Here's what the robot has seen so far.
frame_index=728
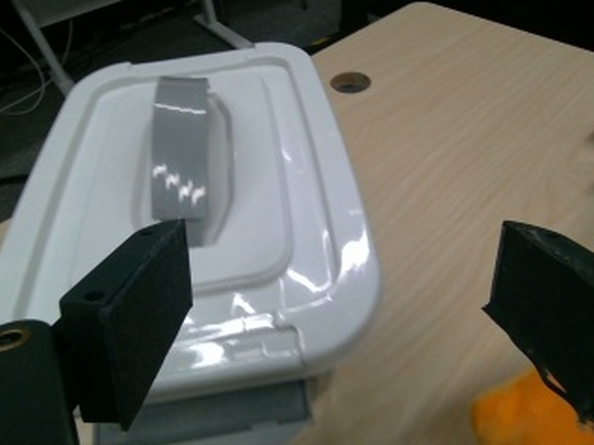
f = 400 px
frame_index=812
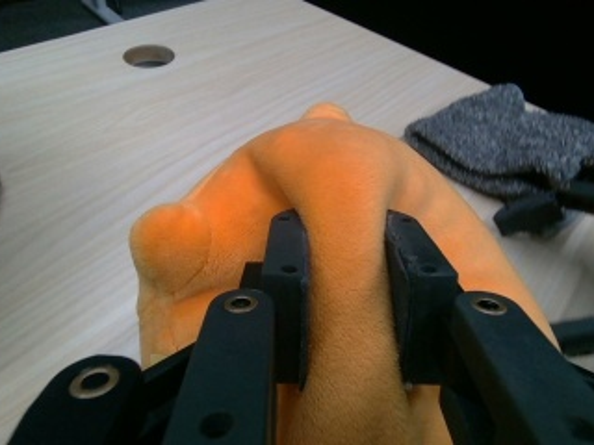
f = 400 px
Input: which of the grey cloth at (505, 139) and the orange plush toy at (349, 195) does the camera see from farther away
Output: grey cloth
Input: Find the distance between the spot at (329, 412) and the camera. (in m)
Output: 0.080
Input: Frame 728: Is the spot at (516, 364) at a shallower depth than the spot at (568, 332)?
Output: no
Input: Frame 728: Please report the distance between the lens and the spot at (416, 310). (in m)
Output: 0.295
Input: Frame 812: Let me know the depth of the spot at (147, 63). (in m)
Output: 0.413
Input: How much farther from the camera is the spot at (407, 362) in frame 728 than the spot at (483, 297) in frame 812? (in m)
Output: 0.201
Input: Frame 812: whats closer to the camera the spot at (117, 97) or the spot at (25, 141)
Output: spot at (25, 141)
